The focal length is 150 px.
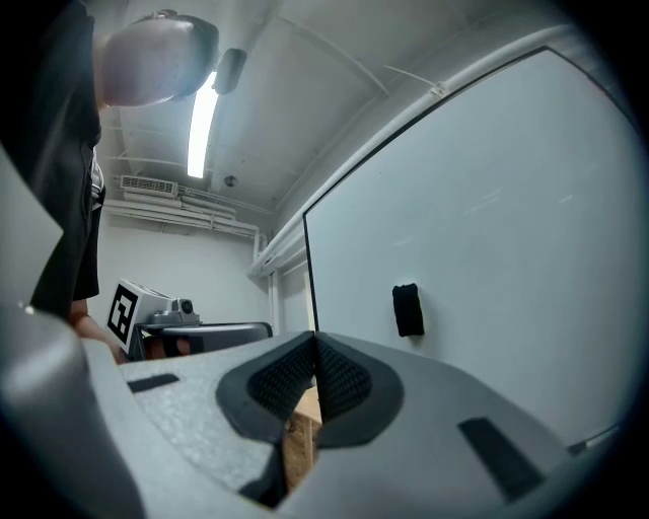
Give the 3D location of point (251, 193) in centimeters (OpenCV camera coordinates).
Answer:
(-125.6, -116.6, 248.7)

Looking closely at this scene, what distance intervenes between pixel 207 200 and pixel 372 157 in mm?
2974

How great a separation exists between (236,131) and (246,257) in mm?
2084

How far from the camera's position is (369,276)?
426mm

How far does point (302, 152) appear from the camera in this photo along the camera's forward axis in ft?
6.342

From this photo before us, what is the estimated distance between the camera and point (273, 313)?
2.404 m

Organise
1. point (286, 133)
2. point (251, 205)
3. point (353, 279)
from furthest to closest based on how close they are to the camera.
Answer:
point (251, 205), point (286, 133), point (353, 279)

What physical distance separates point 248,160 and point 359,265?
2383mm

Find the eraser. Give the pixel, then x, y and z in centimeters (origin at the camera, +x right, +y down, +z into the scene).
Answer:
(408, 309), at (19.8, 11.9, 31.6)

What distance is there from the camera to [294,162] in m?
2.066

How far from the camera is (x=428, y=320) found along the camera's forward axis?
0.940 ft

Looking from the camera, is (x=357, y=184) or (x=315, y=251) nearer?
(x=357, y=184)

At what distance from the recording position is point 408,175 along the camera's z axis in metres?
0.361

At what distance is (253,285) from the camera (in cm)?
263.7

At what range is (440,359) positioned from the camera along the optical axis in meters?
0.249

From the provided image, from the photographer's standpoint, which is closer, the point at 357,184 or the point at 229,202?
the point at 357,184

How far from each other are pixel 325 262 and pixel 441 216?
0.403m

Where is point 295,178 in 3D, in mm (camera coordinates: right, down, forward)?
(-437, -1308, 2344)
